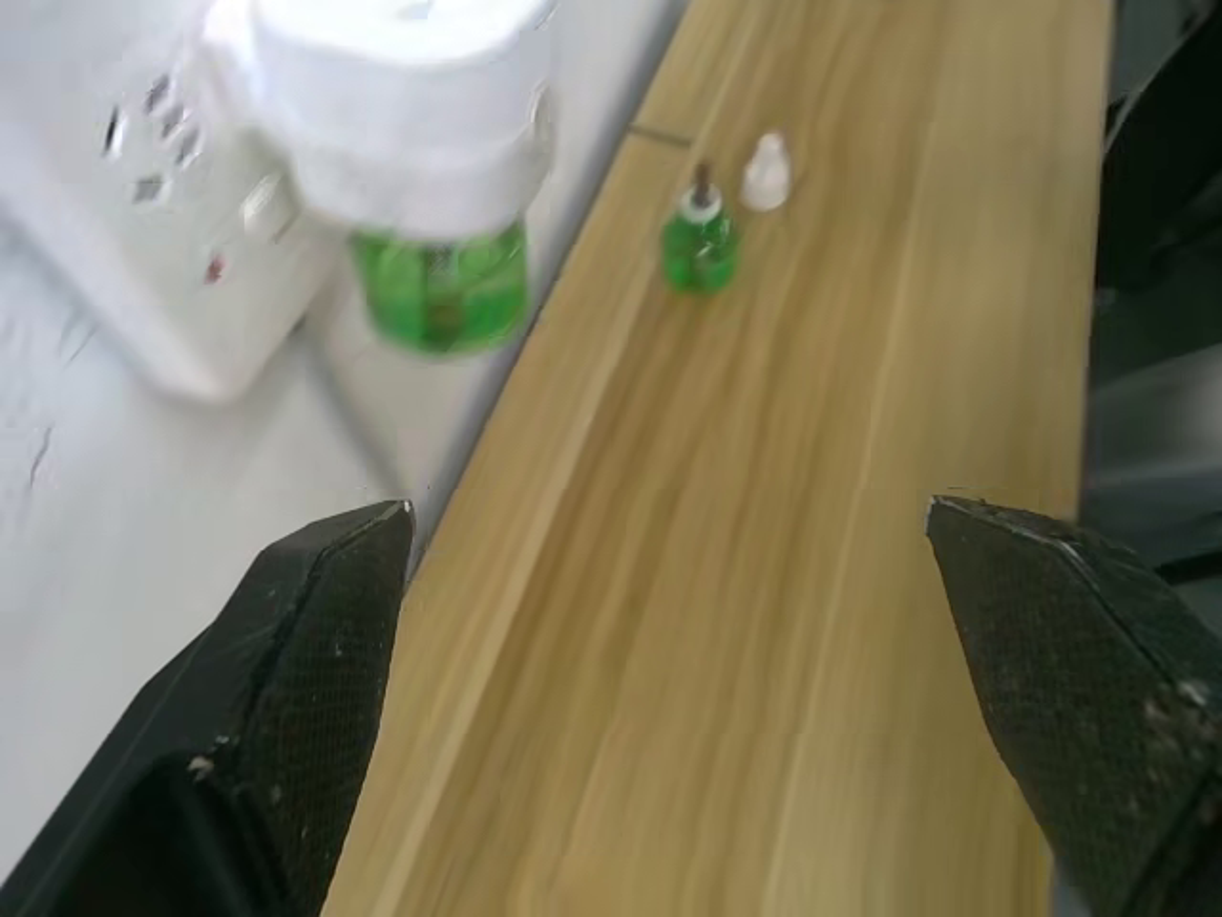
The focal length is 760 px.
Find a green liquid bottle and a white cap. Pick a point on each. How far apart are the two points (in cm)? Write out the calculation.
Green liquid bottle: pixel (701, 234), depth ≈ 37.9 cm
White cap: pixel (770, 176), depth ≈ 41.8 cm
Difference in the image plane ≈ 6.2 cm
Depth difference = 41.8 - 37.9 = 3.9 cm
Distance = √(difference in the image plane² + depth difference²) = √(6.2² + 3.9²) = 7.3 cm
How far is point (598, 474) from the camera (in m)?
0.365
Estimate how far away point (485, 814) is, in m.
0.299
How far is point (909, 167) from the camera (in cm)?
44.6
